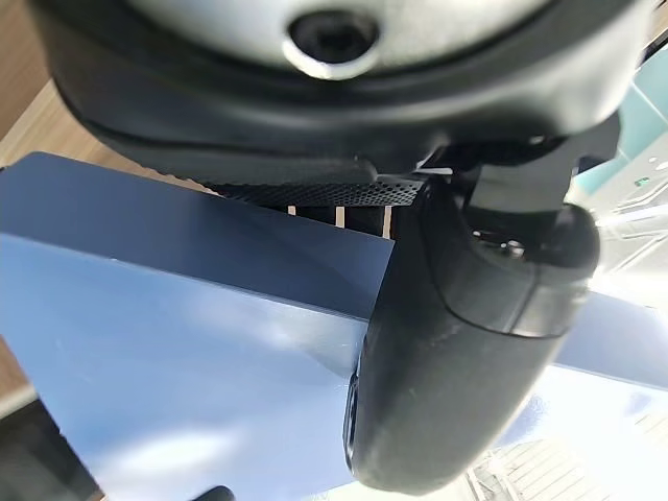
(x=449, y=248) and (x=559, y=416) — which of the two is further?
(x=559, y=416)

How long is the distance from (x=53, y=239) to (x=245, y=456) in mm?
126

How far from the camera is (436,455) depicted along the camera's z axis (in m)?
0.081

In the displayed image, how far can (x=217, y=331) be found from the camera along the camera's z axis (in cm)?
10.2

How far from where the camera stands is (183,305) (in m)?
0.096

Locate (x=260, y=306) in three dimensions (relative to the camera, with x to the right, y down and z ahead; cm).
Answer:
(-2.6, 1.3, 9.3)

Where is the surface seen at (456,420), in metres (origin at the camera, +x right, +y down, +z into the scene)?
(0.025, 0.036, 0.073)

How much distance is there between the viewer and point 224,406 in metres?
0.130

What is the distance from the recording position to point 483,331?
2.23 inches

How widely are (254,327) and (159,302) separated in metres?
0.029

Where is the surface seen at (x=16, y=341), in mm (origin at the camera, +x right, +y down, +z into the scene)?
(-110, 26, 103)

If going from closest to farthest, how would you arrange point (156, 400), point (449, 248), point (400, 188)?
point (449, 248) < point (400, 188) < point (156, 400)

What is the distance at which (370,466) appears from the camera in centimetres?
9.0

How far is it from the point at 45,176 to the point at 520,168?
0.130 metres

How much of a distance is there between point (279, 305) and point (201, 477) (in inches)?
5.71

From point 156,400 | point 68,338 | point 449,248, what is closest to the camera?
point 449,248

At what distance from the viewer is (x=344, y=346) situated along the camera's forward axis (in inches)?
4.01

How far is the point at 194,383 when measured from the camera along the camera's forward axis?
0.396ft

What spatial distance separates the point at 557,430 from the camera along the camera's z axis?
137 millimetres

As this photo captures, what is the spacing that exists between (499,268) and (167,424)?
0.155 meters

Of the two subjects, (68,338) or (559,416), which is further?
(559,416)

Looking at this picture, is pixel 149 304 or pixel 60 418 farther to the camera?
pixel 60 418

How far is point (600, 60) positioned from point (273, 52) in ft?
0.142
